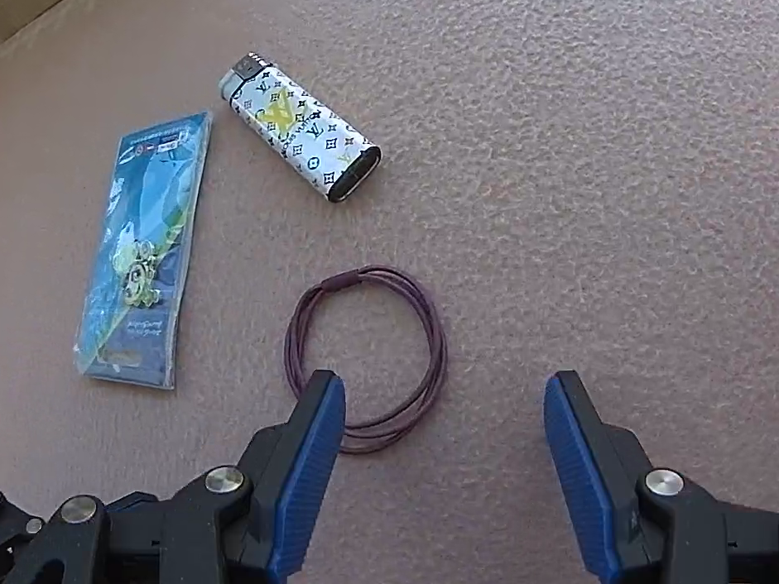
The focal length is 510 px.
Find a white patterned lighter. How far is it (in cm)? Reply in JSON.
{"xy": [304, 129], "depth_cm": 16.2}
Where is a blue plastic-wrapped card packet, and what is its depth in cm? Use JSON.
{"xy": [142, 257], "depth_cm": 17.1}
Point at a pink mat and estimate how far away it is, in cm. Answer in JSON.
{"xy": [606, 75], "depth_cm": 15.0}
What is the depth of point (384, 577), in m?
0.12
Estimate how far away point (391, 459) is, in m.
0.13
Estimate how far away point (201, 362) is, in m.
0.16
